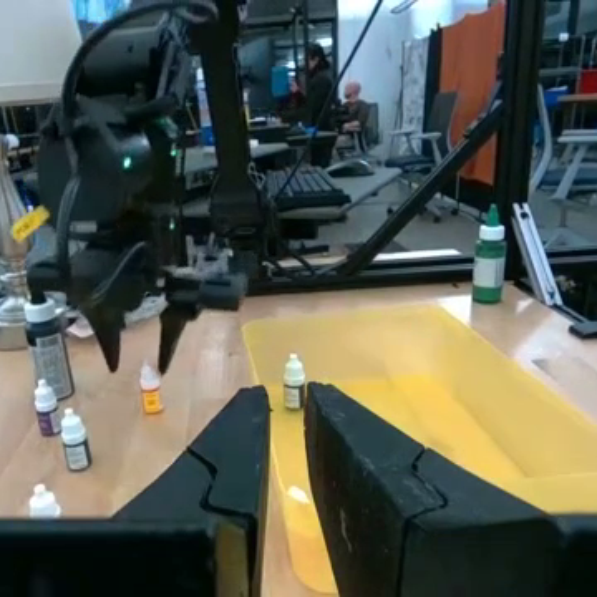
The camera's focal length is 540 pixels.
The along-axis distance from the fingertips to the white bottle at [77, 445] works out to 246 millimeters.
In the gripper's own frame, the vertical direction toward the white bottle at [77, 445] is down.
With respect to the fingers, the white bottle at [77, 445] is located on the left.
